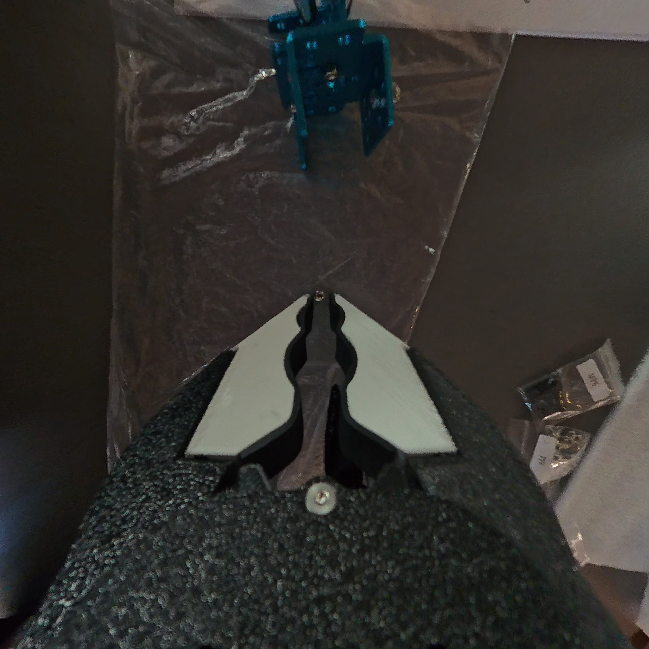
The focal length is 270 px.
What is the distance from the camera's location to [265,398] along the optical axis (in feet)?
0.253

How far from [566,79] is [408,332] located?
14.2 cm

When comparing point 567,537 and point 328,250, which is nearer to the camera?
point 328,250

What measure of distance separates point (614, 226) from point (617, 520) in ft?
0.705

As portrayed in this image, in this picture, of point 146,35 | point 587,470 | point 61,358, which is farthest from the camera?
point 587,470

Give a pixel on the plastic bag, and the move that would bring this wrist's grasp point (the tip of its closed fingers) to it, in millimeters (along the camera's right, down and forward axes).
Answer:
(228,228), offset (-51, -37, -5)

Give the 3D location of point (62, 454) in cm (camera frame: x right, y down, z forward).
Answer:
(-18.0, 8.9, 18.7)

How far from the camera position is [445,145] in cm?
13.7

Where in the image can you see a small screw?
(318, 296)

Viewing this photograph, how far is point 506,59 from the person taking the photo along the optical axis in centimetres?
12.7

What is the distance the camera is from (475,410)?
73mm

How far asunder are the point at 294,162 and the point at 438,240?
0.284ft

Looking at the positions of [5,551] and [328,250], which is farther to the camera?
[5,551]

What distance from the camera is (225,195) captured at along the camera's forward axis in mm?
143

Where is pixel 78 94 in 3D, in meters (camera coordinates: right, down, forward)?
(-0.117, -0.110, 0.130)

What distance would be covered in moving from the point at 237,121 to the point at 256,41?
0.110 ft

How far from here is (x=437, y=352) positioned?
0.169 meters

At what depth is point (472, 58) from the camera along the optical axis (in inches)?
5.00

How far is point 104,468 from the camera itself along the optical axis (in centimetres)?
19.1
